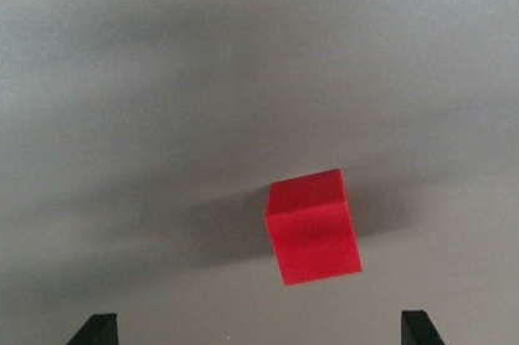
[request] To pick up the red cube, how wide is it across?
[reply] About 35 mm, judging by the image.
